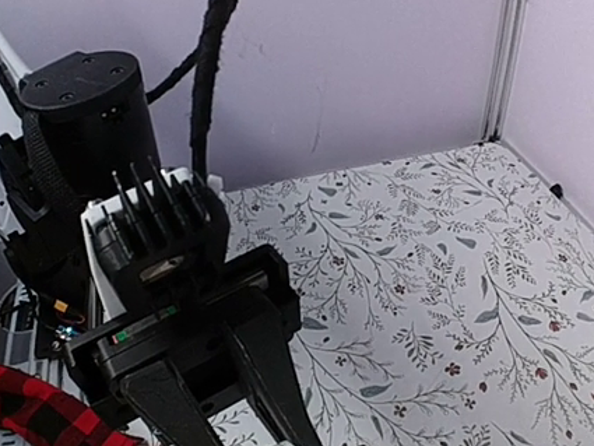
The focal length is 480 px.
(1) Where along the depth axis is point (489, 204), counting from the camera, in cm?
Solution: 69.2
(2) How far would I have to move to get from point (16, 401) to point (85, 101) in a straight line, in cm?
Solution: 40.5
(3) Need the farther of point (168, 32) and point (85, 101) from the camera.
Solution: point (168, 32)
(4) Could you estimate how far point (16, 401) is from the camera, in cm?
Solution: 42.4
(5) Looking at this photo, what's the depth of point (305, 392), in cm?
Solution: 47.8
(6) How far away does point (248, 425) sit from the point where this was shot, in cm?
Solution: 45.1
